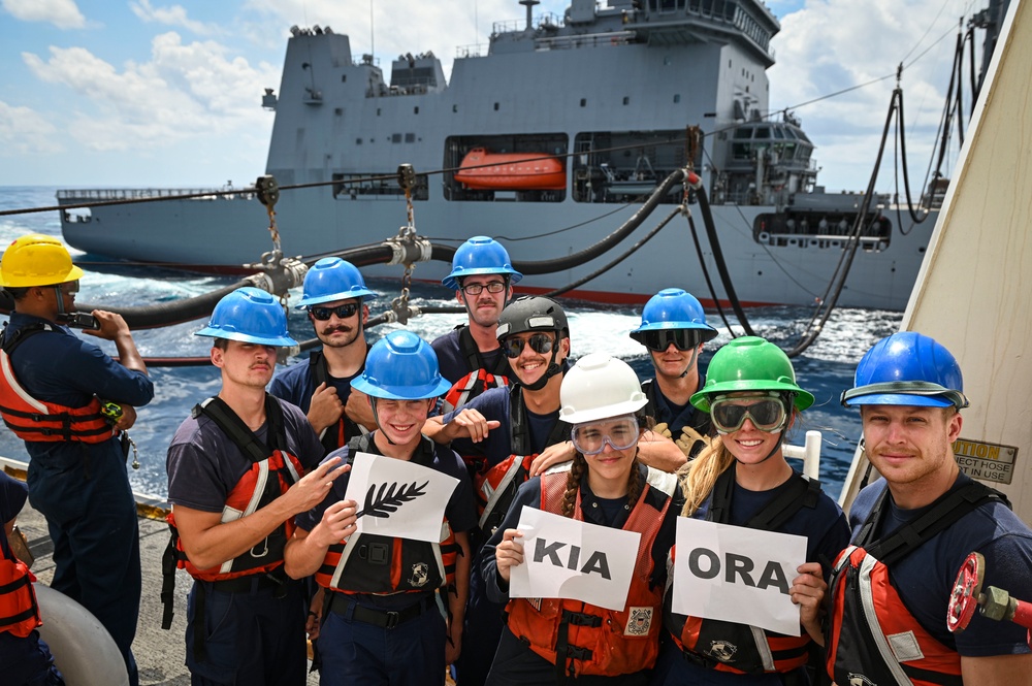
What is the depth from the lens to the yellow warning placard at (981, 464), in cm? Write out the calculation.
Edge pixels: (953, 448), (1016, 458)
Physical size across the view ~ 28.8 cm
Apparent size = sqrt((1016 - 953)**2 + (458 - 448)**2) = 64 px
Focal length ~ 650 px
Distance = focal length * physical size / apparent size = 650 * 28.8 / 64 = 292.5 cm
